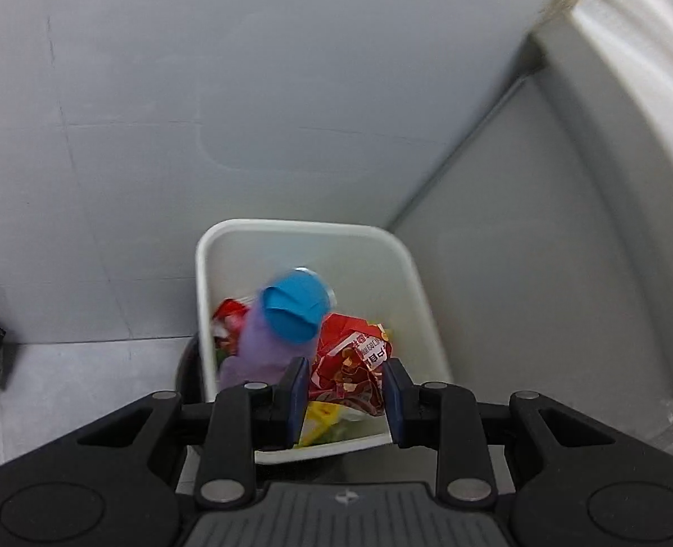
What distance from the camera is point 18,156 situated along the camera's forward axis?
0.239 metres

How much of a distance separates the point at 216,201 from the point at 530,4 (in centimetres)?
30.8

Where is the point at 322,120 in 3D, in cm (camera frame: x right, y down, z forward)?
(-1.1, -11.6, 29.8)

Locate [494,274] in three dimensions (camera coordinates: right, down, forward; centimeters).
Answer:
(13.3, 0.1, 33.3)

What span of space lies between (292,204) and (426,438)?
322mm

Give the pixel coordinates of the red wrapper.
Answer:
(349, 367)

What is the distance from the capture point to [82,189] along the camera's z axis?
0.981 ft

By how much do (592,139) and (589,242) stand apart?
0.224 ft

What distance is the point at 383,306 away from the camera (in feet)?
1.411

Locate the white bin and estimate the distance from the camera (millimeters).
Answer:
(422,294), 395 millimeters

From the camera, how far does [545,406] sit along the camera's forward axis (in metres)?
0.086

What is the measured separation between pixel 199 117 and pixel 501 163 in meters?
0.239

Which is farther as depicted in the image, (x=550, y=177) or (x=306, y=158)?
(x=306, y=158)

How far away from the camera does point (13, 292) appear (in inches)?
16.40

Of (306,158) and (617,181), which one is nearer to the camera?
(617,181)

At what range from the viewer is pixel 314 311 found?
37.2 centimetres

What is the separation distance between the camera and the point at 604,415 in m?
0.227

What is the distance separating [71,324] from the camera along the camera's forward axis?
55.3 centimetres
